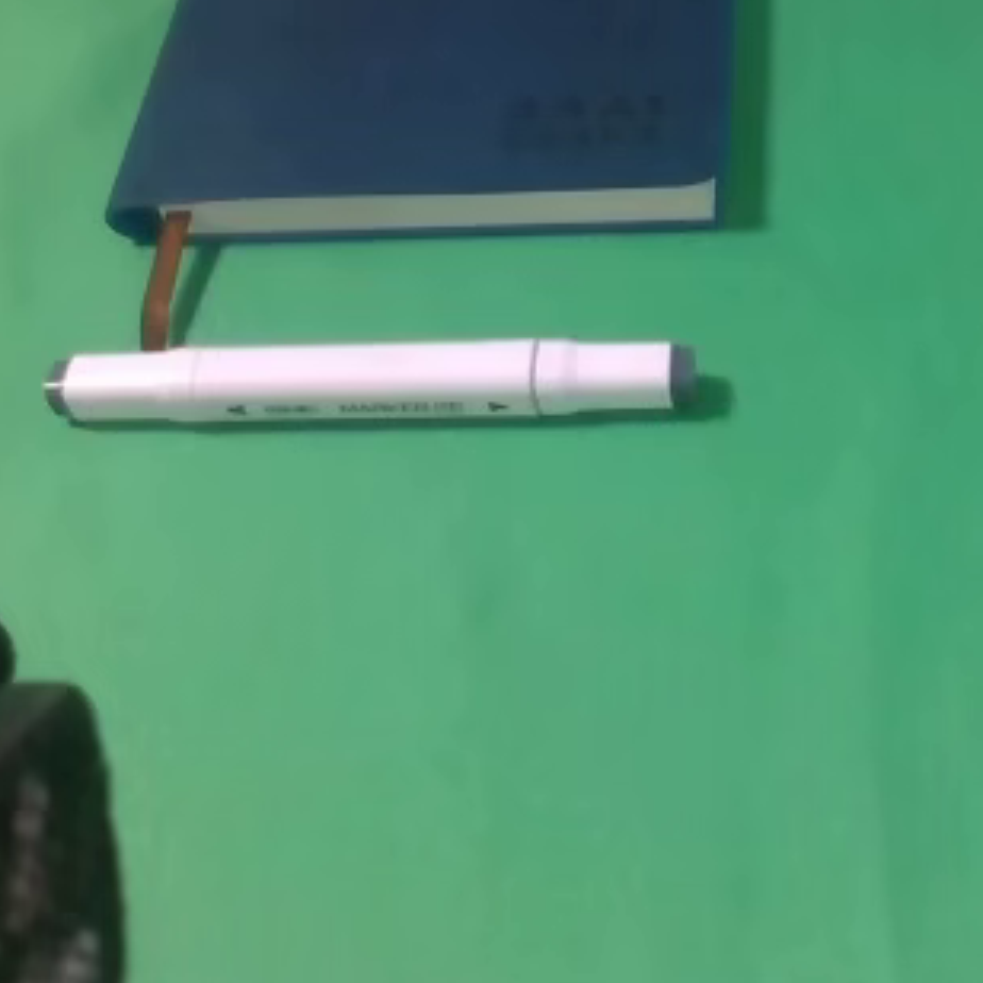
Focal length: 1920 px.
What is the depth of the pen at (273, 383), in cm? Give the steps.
True span: about 15.3 cm
Edges: (46, 387), (690, 376)
Span in pixels = sqrt((690 - 46)^2 + (387 - 376)^2) = 644 px
Depth = focal length * true span / span in pixels = 1920 * 15.3 / 644 = 45.6 cm
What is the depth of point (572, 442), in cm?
45.1
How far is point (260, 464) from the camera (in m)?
0.453
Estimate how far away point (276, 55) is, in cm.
52.7
